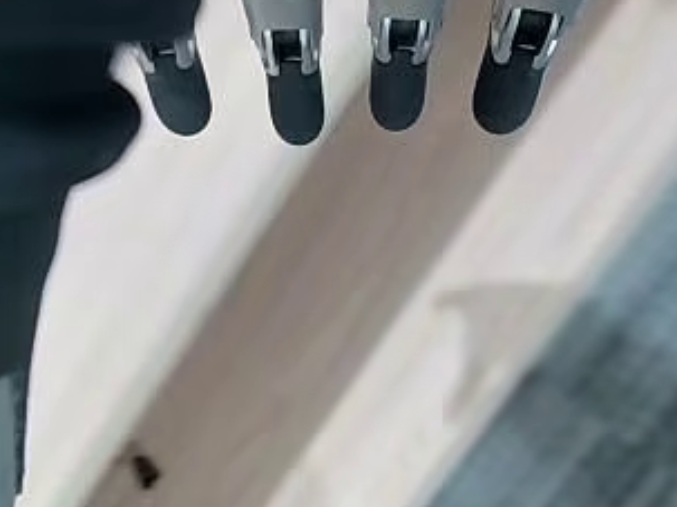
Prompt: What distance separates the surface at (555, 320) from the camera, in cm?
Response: 61.3 centimeters

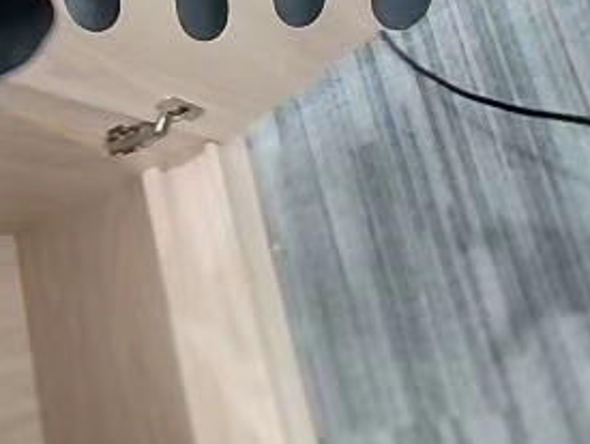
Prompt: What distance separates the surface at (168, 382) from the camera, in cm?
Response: 73.9 centimeters

